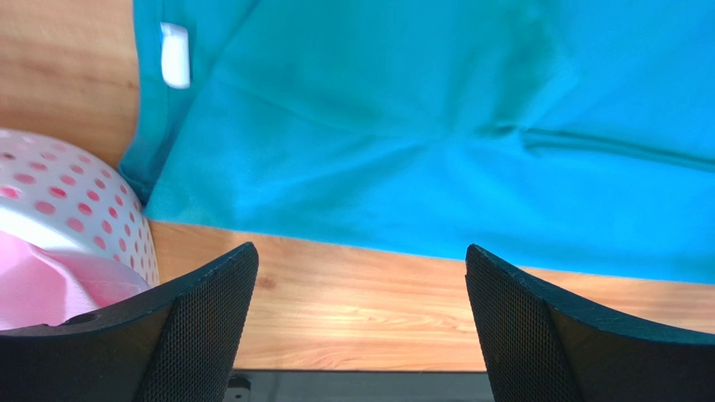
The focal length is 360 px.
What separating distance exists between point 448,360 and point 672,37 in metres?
0.33

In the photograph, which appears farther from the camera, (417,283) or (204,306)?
(417,283)

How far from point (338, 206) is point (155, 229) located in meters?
0.12

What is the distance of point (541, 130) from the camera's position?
234mm

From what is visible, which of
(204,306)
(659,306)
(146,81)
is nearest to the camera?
(204,306)

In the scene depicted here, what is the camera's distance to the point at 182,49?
0.569 ft

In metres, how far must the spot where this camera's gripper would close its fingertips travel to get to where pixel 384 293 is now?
0.17

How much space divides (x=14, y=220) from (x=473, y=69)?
21.6cm

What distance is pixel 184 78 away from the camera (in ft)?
0.60

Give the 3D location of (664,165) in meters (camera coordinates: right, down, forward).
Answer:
(0.225, -0.029, 0.267)

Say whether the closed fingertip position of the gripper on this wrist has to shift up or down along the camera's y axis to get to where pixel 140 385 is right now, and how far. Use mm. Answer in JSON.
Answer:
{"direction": "down", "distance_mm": 17}

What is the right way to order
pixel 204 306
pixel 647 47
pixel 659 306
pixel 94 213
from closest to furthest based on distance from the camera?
pixel 204 306
pixel 94 213
pixel 647 47
pixel 659 306

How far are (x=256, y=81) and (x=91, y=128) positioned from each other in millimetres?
92

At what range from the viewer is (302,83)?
0.641ft

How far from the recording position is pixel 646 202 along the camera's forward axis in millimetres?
288

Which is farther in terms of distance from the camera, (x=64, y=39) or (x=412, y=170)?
(x=412, y=170)

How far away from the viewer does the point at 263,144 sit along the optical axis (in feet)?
0.70

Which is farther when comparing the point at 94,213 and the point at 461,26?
the point at 461,26

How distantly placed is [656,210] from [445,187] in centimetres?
19.1

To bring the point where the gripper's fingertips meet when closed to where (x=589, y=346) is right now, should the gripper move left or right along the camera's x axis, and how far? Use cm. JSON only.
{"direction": "right", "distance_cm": 4.3}

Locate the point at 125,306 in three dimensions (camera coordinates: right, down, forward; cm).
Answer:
(-5.4, 2.3, 8.2)

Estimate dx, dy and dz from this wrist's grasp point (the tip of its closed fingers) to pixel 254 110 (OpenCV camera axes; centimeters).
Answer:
(-5.9, -7.1, 5.1)

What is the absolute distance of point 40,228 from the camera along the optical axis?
0.13 metres

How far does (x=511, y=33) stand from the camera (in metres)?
0.20

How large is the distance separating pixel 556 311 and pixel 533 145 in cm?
18.5

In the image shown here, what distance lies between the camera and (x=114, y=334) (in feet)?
0.21

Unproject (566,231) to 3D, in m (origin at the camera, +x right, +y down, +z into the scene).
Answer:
(0.166, 0.022, 0.293)
